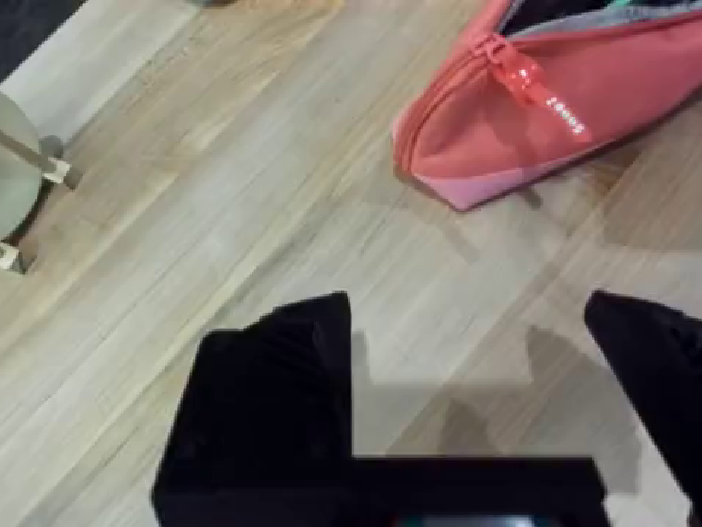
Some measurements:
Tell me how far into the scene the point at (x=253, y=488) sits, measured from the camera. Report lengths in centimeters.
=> Roughly 11.8 centimeters from the viewpoint.
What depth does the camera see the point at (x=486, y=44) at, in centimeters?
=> Close to 25.9 centimeters.
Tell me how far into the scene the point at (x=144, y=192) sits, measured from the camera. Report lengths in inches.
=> Roughly 14.8 inches.
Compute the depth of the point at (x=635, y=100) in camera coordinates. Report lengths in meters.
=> That's 0.287 meters.
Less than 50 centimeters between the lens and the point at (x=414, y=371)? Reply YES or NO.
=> YES
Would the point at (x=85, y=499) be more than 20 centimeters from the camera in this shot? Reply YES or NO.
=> YES
